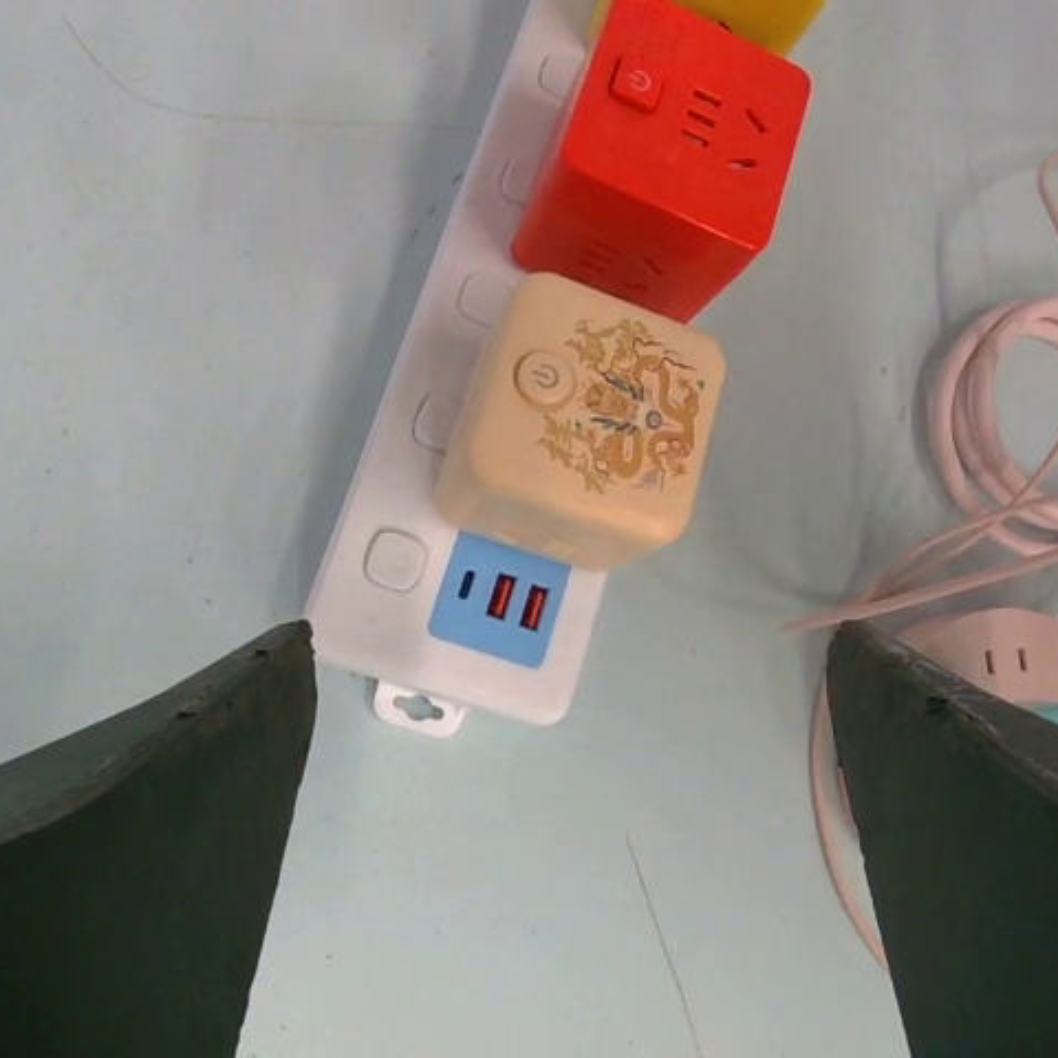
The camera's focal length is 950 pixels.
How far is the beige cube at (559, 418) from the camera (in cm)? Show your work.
Real size: about 5.8 cm
Opposite edges: (467, 388), (702, 466)
Apparent size = sqrt((702 - 467)^2 + (466 - 388)^2) = 248 px
Depth = focal length * real size / apparent size = 950 * 5.8 / 248 = 22.2 cm
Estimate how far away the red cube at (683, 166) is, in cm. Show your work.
Real size: about 6.0 cm
Opposite edges: (560, 121), (779, 202)
Apparent size = sqrt((779 - 560)^2 + (202 - 121)^2) = 233 px
Depth = focal length * real size / apparent size = 950 * 6.0 / 233 = 24.5 cm
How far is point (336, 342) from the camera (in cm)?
30.1
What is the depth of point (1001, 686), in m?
0.305
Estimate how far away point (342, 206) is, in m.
0.310
